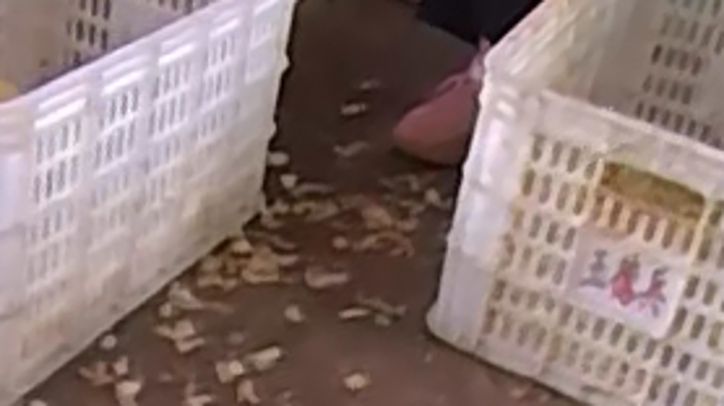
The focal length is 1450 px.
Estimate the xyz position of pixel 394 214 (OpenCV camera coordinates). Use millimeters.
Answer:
(35, 13, 1558)

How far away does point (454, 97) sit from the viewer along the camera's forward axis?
5.598ft

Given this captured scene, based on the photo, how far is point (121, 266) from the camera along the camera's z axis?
1.291 metres

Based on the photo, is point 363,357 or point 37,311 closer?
point 37,311

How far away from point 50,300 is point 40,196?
0.108 metres

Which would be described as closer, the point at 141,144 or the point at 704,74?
the point at 141,144

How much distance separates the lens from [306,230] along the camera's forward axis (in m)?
1.527

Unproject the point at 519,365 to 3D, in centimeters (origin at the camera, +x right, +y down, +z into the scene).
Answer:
(14.6, 15.1, 135.2)

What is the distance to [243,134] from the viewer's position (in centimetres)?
144.3

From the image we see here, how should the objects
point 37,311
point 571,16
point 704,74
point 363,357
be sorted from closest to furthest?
1. point 37,311
2. point 363,357
3. point 571,16
4. point 704,74

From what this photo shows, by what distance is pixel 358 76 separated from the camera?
183.3cm

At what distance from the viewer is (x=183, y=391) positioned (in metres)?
1.241

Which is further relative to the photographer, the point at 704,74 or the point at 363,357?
the point at 704,74

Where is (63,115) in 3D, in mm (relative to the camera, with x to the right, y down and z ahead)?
(-227, -67, 1102)

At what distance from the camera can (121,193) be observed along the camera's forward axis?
4.083 feet

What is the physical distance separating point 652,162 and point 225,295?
42.8 cm

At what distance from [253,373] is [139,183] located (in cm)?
19.6

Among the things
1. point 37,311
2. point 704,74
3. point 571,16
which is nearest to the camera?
point 37,311

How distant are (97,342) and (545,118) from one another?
0.436 metres

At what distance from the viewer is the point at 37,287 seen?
1.174 meters

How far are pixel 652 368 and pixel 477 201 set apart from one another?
8.46 inches

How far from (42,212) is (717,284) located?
1.875 ft

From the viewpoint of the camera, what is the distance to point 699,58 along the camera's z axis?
1710mm
